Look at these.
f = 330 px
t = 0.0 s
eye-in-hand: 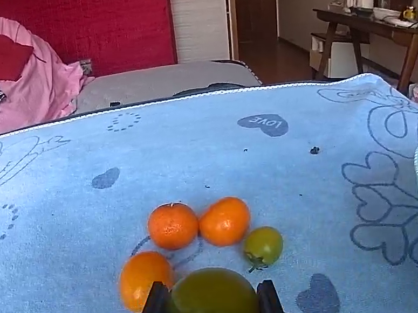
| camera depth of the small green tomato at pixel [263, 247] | 22.8 cm |
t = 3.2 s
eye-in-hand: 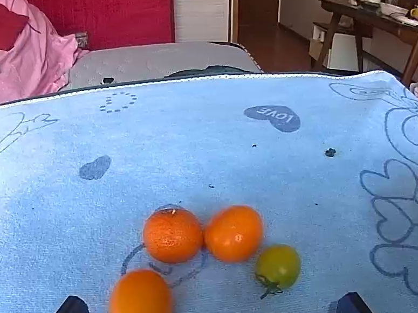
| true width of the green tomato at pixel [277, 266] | 3.0 cm |
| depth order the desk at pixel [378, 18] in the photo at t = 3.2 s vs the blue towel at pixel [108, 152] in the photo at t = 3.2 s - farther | The desk |
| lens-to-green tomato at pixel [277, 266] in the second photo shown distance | 19.5 cm |
